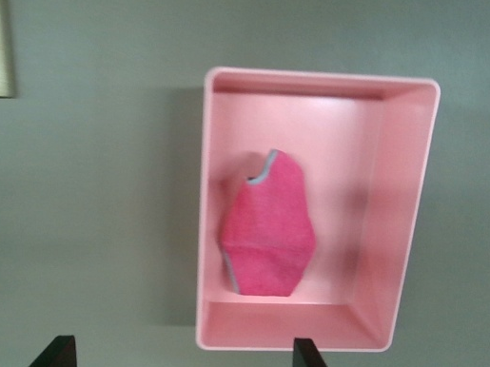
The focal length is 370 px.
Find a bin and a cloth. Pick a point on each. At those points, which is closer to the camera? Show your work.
Bin: pixel (318, 79), depth: about 39.3 cm
Cloth: pixel (266, 232), depth: about 46.7 cm
Depths: 39.3 < 46.7
Answer: bin
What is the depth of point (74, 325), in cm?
53.9
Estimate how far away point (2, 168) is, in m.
0.478
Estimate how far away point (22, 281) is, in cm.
51.8
